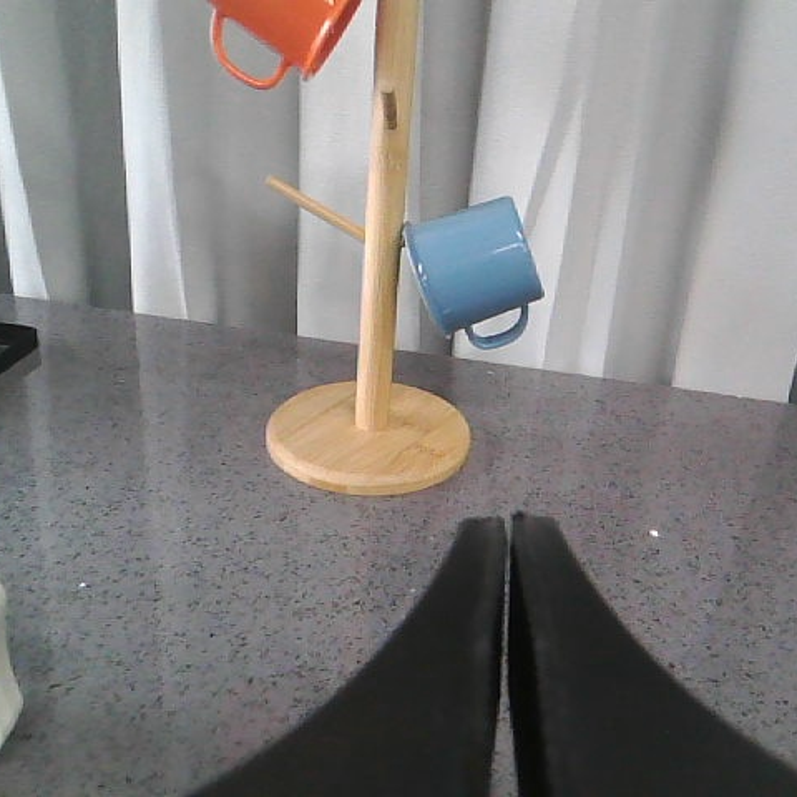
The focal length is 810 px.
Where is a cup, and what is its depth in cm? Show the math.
Pixel: (470, 256)
Endpoints: (421, 296), (532, 259)
Apparent size = √((532 - 421)² + (296 - 259)²) = 117 px
Physical size ≈ 6.7 cm
Distance from the camera = focal length × physical size / apparent size = 810 × 6.7 / 117 = 46.4 cm
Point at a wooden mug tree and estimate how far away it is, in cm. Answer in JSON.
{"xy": [371, 435], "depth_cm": 52.5}
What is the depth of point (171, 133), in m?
0.61
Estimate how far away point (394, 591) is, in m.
0.41
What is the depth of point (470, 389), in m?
0.63
